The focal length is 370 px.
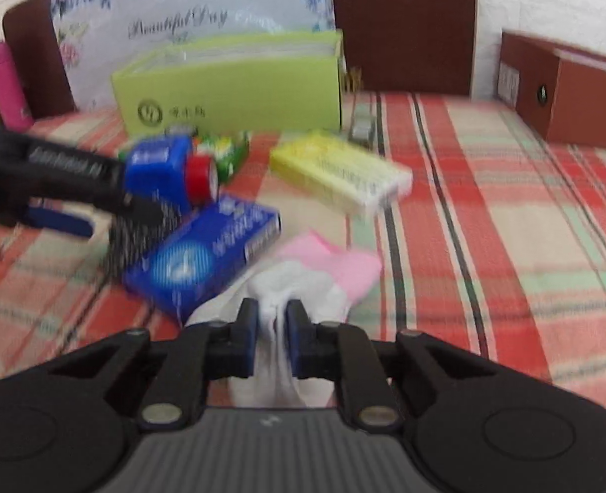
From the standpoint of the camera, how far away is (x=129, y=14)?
1.480 feet

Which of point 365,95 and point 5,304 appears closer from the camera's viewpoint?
point 5,304

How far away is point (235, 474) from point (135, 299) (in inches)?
8.23

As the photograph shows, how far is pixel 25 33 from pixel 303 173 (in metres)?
0.643

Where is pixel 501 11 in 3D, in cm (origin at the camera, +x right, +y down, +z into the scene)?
(31.2, -34.3, 41.8)

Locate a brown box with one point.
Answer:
[587,99]

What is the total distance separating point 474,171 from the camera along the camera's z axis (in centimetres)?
33.4

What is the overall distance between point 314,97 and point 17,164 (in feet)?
1.018

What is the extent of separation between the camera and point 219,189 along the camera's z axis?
32.7cm

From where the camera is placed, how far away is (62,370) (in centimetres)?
6.6

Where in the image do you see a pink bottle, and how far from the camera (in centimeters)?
(4, 89), 48.3 centimeters

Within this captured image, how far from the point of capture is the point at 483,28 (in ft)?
1.439

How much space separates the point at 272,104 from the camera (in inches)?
15.01

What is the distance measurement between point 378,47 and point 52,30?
565 millimetres

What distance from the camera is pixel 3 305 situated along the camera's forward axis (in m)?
0.218

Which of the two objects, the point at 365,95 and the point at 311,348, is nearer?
the point at 311,348

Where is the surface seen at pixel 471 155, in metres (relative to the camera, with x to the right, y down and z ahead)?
(0.181, -0.093, 0.356)

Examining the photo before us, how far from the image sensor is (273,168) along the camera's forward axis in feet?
1.129

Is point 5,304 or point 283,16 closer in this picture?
point 5,304
